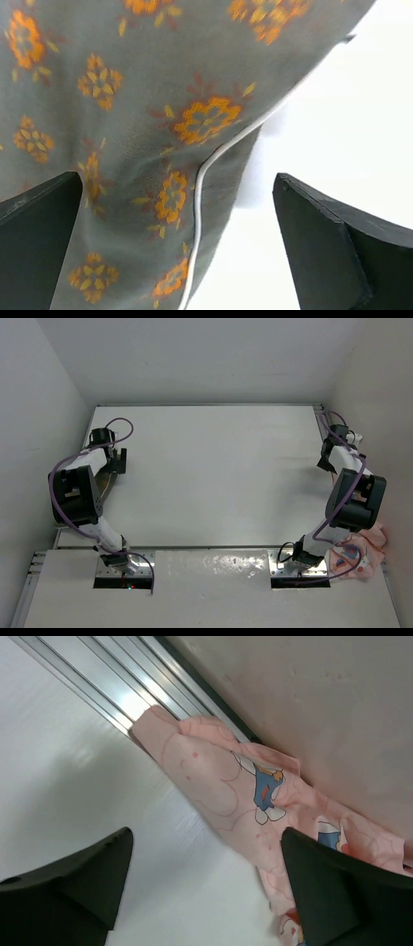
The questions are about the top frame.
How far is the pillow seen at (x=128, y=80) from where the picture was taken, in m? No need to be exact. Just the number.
0.12
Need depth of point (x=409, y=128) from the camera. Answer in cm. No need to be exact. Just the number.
15
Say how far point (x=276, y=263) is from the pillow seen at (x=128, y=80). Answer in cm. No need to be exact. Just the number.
15
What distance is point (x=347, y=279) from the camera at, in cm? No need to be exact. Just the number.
9
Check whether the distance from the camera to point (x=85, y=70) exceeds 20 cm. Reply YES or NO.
NO
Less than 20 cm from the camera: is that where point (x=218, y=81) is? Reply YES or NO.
YES
